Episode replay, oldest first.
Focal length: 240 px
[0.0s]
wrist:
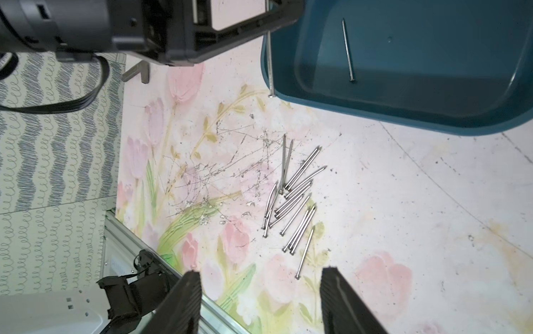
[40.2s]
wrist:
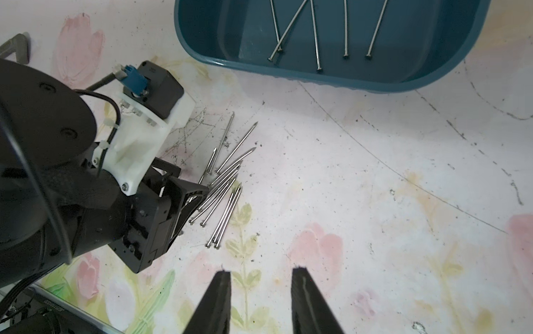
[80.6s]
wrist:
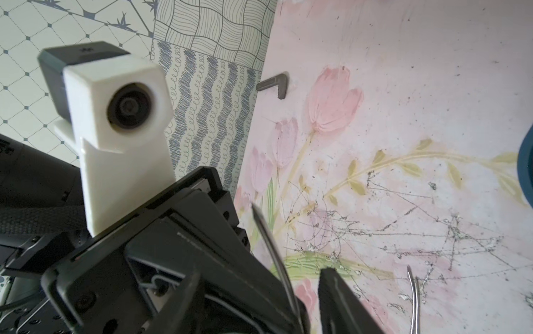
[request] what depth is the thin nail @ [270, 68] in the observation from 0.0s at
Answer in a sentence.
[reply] Along the camera's viewing axis, the thin nail @ [270, 68] in the observation from 0.0s is 267 millimetres out.
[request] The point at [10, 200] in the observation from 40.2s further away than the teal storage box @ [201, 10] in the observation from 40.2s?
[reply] nope
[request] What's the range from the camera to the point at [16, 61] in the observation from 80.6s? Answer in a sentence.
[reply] The point at [16, 61] in the observation from 80.6s lies at roughly 397 millimetres from the camera.
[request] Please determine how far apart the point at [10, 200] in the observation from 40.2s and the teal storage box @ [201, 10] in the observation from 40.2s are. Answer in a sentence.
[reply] The Euclidean distance from the point at [10, 200] in the observation from 40.2s to the teal storage box @ [201, 10] in the observation from 40.2s measures 226 millimetres.
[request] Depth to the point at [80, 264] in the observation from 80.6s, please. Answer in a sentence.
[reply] The range from the camera to the point at [80, 264] in the observation from 80.6s is 106 millimetres.
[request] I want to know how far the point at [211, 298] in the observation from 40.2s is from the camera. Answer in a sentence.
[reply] The distance between the camera and the point at [211, 298] in the observation from 40.2s comes out to 80 millimetres.
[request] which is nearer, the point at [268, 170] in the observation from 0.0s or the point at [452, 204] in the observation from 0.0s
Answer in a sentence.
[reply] Comparing the point at [268, 170] in the observation from 0.0s and the point at [452, 204] in the observation from 0.0s, the smaller distance from the camera belongs to the point at [452, 204] in the observation from 0.0s.
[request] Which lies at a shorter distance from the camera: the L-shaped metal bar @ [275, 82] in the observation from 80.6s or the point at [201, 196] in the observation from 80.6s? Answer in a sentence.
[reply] Of the L-shaped metal bar @ [275, 82] in the observation from 80.6s and the point at [201, 196] in the observation from 80.6s, the lower depth value goes to the point at [201, 196] in the observation from 80.6s.
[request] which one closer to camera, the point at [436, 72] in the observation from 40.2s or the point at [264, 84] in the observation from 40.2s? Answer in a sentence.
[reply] Between the point at [436, 72] in the observation from 40.2s and the point at [264, 84] in the observation from 40.2s, the lens is nearest to the point at [436, 72] in the observation from 40.2s.
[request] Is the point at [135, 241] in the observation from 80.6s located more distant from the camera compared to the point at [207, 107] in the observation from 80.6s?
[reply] nope
